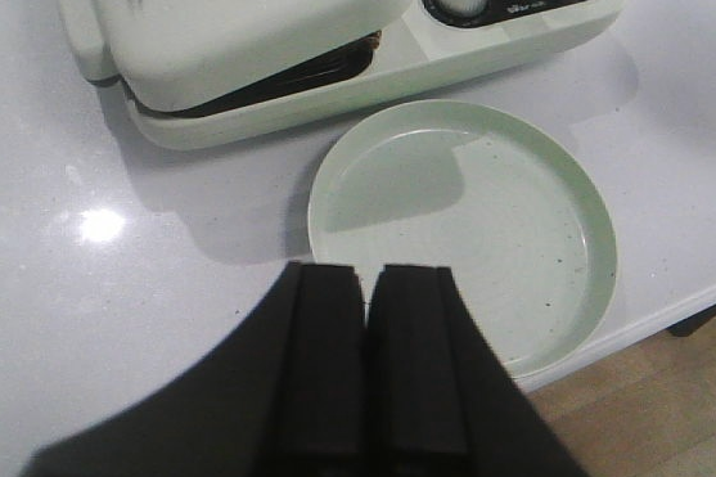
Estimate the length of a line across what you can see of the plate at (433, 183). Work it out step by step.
Actual size ≈ 18.5 cm
Edge pixels: (333, 147), (609, 299)
Size in pixels = sqrt((609 - 333)^2 + (299 - 147)^2) = 315 px
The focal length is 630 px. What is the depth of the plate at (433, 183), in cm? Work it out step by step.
Distance from the camera = focal length * actual size / size in pixels = 630 * 18.5 / 315 = 37.0 cm
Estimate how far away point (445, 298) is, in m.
0.102
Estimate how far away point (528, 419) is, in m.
0.075
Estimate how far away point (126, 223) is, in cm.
37.2
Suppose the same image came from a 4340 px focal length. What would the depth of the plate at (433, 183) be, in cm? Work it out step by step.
Distance from the camera = focal length * actual size / size in pixels = 4340 * 18.5 / 315 = 254.9 cm
